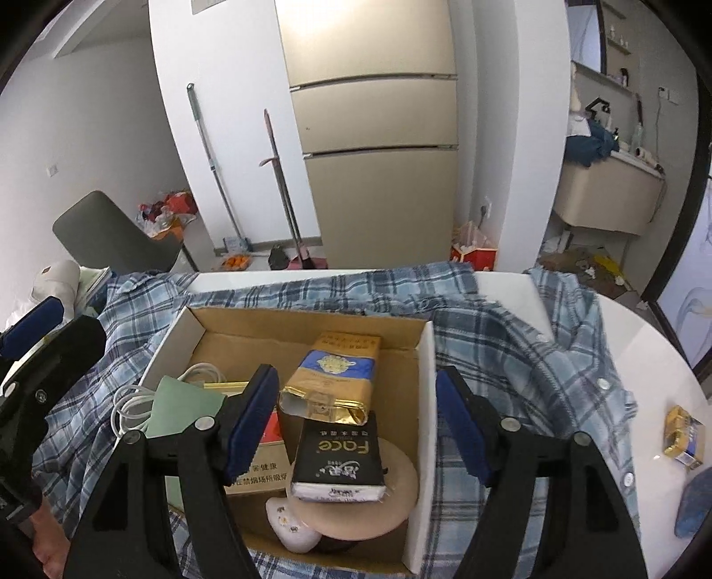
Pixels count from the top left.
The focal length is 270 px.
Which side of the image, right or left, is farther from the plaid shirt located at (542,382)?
Left

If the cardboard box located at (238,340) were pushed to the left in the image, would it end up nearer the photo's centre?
No

